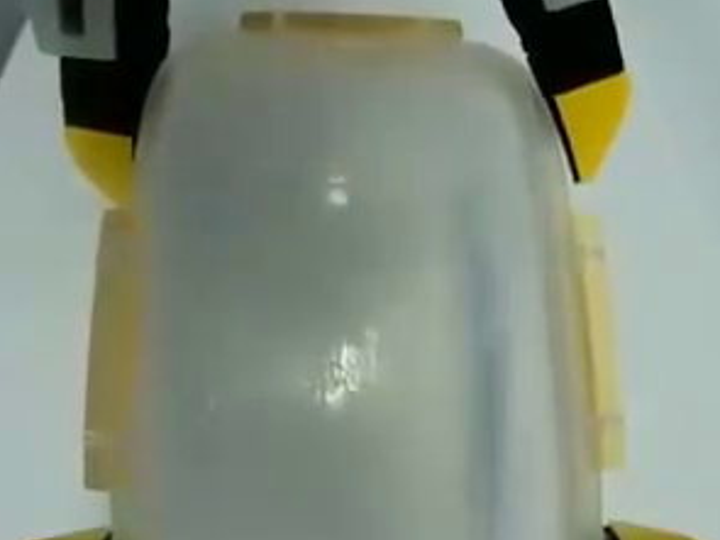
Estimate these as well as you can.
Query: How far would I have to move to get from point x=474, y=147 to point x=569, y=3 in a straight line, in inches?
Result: Around 1.8 in, point to point.
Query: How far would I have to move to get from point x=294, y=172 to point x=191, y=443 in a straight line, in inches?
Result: Around 2.7 in, point to point.
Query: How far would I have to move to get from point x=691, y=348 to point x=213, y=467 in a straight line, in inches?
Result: Around 7.9 in, point to point.
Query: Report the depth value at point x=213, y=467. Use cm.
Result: Approximately 10.4 cm.
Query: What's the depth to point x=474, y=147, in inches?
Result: Looks like 5.1 in.
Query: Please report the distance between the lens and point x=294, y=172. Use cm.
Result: Approximately 12.4 cm.
